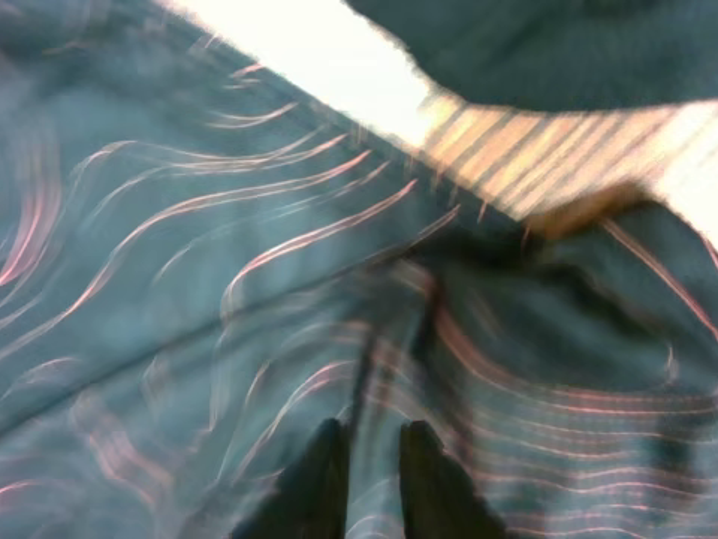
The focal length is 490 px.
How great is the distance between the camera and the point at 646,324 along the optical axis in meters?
0.138

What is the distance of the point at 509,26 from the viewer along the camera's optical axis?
0.379ft

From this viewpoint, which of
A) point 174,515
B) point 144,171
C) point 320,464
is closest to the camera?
point 320,464

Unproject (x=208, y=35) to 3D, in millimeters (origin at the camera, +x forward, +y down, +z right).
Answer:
(140, -68, -43)

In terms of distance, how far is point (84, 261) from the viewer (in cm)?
16.9

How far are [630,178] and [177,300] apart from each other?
150 millimetres

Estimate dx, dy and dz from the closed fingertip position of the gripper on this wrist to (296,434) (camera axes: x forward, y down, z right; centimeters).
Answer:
(8.5, 2.6, -2.5)

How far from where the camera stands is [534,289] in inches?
5.64

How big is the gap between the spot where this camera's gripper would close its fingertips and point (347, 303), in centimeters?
7.2

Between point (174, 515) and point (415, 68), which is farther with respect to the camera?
point (174, 515)

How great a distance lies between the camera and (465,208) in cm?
14.7

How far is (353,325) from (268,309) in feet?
0.098

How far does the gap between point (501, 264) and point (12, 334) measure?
0.586 ft

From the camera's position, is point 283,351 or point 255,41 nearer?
point 255,41

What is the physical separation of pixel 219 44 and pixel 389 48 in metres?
0.049

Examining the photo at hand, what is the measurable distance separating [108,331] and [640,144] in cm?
18.5

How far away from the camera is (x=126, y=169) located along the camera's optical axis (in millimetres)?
157

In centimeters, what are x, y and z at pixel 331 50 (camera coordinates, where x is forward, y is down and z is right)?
(13.7, -6.2, -0.8)

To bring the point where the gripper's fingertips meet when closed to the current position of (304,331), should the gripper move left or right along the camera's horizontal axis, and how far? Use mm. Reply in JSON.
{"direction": "left", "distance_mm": 21}

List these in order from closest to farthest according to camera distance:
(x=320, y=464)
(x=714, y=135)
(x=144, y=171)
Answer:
(x=320, y=464) → (x=714, y=135) → (x=144, y=171)

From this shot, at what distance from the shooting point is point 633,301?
139mm

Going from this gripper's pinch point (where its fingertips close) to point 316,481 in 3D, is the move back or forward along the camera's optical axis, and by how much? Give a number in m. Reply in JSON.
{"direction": "back", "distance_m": 0.028}

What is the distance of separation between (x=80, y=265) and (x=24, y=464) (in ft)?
0.323

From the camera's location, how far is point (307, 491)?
64mm

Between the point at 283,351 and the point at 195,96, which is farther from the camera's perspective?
the point at 283,351

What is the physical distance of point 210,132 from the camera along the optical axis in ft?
0.489

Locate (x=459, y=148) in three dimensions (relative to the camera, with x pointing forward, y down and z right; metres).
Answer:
(0.141, -0.035, 0.030)
